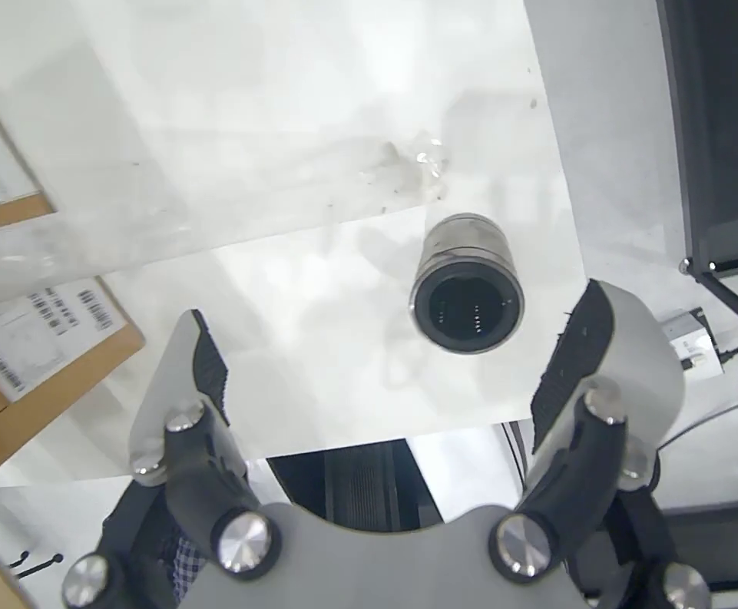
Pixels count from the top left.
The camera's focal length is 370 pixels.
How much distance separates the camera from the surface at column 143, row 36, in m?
The depth is 0.203m.

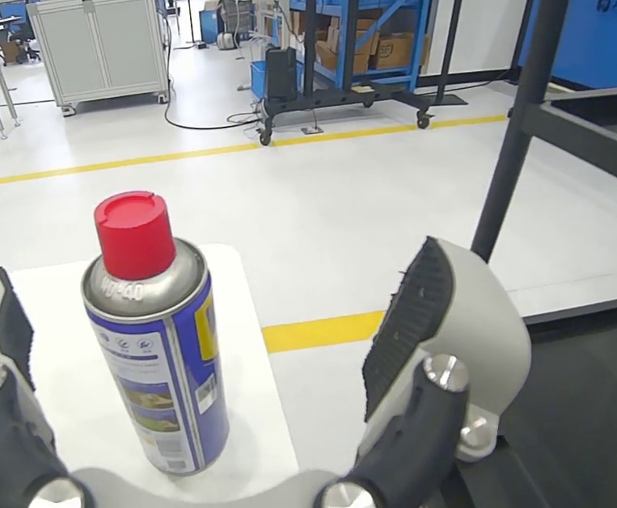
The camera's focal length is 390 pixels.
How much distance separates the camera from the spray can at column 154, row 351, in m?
The depth is 0.166m.

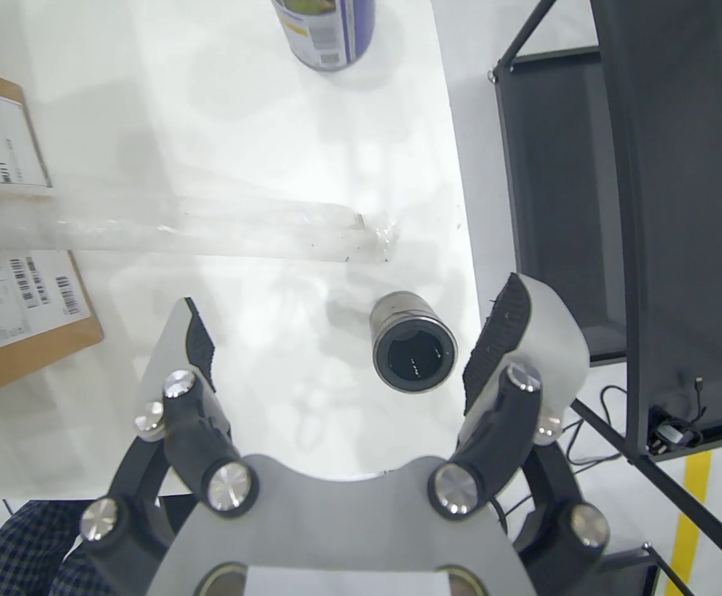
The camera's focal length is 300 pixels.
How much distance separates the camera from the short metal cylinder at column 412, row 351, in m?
The depth is 0.194m.

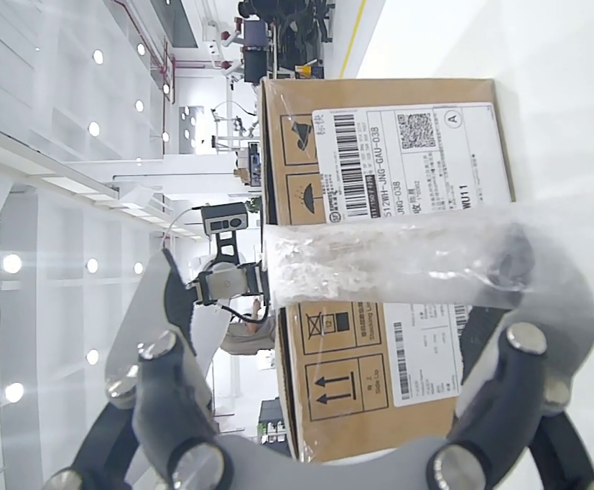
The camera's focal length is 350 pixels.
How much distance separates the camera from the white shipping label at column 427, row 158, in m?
The depth is 0.214m.

